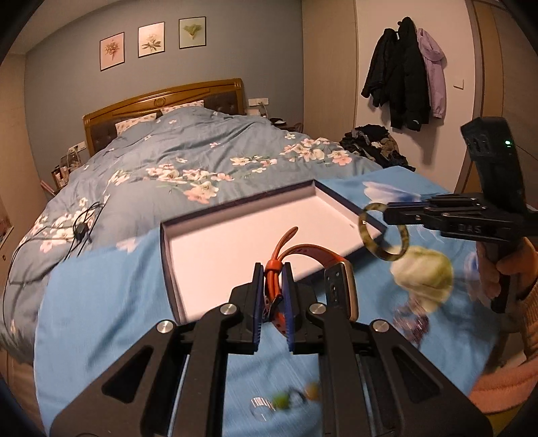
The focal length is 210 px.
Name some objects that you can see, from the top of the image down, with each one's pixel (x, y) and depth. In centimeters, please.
black jacket: [374, 85], 127.4 cm
black jacket: [407, 85], 98.9 cm
pillow: [121, 126], 149.0 cm
pile of dark clothes: [375, 143], 150.3 cm
white shallow box: [207, 253], 28.3 cm

